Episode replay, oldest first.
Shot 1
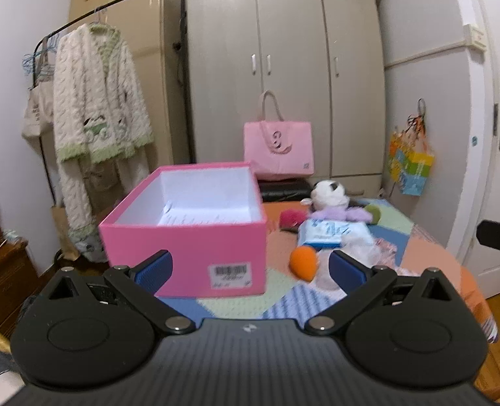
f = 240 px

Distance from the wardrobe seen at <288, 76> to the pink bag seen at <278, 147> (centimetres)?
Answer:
37.7 cm
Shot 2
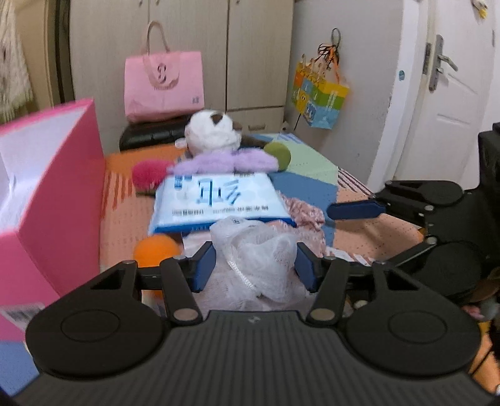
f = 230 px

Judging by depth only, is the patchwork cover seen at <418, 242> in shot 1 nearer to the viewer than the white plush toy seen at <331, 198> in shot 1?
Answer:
Yes
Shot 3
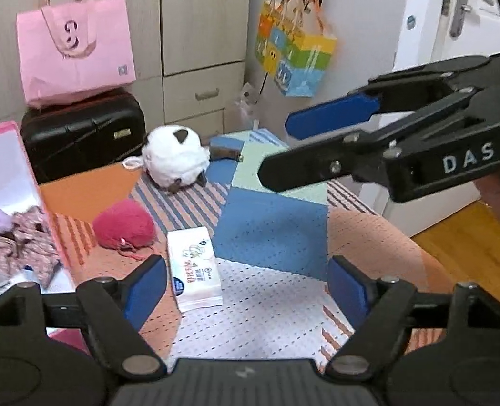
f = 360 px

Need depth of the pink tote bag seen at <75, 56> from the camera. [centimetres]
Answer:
80.0 cm
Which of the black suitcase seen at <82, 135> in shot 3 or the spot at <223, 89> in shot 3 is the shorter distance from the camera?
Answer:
The black suitcase seen at <82, 135> in shot 3
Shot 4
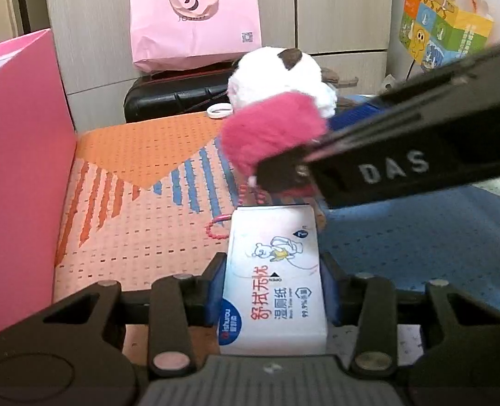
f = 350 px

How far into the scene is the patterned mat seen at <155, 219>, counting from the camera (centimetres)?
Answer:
20.7 cm
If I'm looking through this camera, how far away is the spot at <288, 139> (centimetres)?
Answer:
16.3 cm
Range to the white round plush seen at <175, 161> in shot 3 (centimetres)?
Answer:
40.3 cm
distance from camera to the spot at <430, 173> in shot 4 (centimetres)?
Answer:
7.8 cm
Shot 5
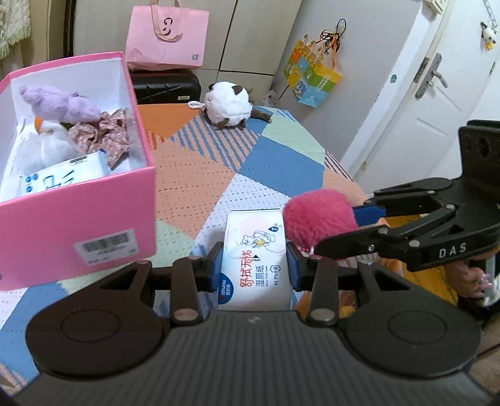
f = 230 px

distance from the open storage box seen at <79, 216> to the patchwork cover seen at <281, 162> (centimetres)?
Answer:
29.8 cm
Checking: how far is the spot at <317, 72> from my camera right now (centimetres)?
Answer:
79.7 cm
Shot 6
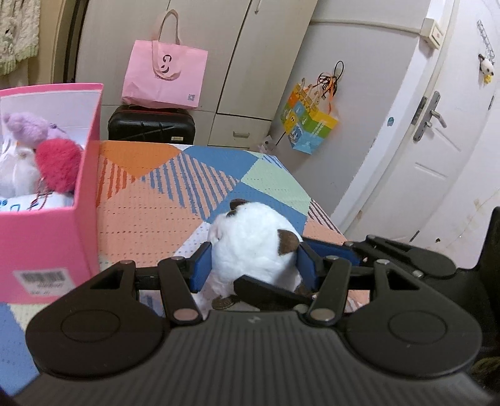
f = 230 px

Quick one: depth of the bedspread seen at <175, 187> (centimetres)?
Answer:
32.0 cm
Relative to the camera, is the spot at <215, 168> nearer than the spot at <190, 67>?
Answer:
Yes
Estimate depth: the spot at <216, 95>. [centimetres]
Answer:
105.2 cm
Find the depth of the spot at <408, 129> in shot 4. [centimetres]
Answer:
7.8 cm
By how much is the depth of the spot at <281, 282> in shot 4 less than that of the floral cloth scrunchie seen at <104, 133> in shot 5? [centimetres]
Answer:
10.5 cm
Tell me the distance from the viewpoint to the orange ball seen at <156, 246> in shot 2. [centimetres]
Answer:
16.0 cm
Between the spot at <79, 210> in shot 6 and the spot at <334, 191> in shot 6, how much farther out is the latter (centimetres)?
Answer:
77.7 cm
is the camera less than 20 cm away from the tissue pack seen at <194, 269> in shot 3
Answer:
No
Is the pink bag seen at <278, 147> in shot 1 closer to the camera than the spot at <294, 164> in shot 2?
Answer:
No
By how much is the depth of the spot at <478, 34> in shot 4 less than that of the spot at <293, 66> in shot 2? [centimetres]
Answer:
50.4 cm
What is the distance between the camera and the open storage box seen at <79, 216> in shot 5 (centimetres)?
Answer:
11.5 cm
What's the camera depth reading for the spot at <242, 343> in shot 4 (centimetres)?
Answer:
12.0 cm
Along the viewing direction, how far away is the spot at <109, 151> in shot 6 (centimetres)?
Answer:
33.2 cm
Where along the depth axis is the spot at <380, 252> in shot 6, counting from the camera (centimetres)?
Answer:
16.5 cm
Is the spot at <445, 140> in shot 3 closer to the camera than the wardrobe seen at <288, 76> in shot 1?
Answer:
Yes
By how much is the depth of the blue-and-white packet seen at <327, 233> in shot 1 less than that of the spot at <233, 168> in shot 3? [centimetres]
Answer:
11.1 cm
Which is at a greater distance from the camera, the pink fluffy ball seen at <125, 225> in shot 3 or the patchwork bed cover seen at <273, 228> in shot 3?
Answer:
The patchwork bed cover
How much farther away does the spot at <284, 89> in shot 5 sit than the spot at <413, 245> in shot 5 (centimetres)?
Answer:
107.1 cm
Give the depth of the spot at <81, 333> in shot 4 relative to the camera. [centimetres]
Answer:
6.7 cm
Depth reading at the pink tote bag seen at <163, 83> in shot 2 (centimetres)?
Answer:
78.1 cm
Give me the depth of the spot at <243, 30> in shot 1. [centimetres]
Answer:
97.9 cm
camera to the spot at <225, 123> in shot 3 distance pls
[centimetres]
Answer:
140.0 cm
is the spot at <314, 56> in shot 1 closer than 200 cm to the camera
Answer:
Yes
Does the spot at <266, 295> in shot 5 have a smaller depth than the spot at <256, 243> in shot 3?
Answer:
Yes
